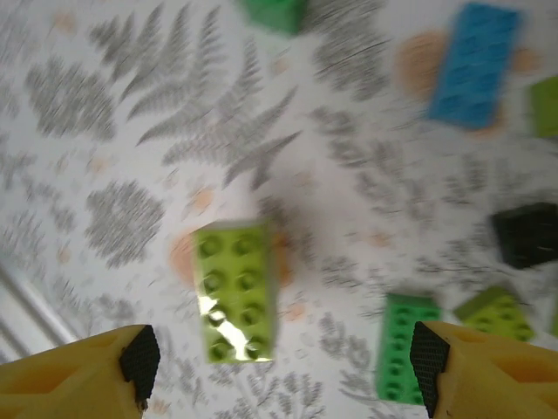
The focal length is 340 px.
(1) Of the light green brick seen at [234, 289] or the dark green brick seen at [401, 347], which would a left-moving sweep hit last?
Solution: the light green brick
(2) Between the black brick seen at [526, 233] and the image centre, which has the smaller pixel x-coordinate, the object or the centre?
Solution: the centre
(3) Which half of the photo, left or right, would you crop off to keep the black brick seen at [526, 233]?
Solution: left
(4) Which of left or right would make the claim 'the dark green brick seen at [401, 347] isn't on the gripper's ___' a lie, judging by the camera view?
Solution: right
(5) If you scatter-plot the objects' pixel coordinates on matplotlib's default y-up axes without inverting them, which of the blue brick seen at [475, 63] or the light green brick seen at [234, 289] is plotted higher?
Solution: the light green brick
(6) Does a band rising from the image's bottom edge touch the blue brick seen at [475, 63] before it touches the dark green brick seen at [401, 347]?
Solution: no
